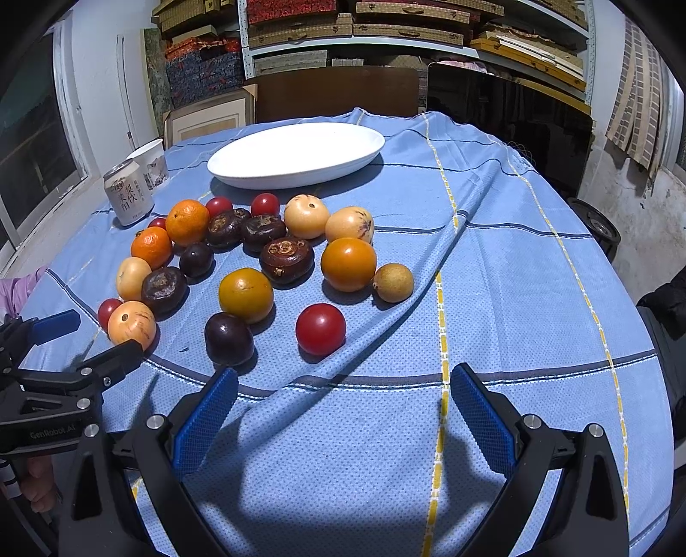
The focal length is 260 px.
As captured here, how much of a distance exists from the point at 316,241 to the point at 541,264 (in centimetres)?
21.3

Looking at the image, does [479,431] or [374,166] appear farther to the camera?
[374,166]

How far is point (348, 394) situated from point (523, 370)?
0.114 meters

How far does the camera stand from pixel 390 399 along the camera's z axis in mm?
135

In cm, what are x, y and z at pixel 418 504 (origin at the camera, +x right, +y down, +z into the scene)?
(3.6, 10.4, 9.5)

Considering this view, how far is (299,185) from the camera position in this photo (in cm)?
27.0

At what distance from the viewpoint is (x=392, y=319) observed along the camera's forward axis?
0.158 m

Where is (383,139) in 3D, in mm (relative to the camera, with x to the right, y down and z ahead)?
(54, -211, 320)

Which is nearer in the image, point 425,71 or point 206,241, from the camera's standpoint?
point 206,241

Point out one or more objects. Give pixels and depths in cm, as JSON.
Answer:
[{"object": "dark purple plum", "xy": [228, 339], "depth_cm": 13.5}, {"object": "deep orange fruit", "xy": [348, 264], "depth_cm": 16.7}, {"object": "yellow-orange fruit", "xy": [245, 294], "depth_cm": 15.3}, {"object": "small tan fruit", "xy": [393, 282], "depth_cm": 16.5}]

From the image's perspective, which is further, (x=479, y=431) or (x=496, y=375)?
(x=496, y=375)

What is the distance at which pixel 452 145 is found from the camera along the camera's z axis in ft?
1.353

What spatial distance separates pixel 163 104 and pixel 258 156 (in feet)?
5.007

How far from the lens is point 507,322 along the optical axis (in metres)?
0.163

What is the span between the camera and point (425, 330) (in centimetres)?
16.5

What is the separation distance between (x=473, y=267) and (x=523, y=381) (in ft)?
0.335

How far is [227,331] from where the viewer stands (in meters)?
0.136

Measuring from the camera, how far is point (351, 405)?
13.5cm
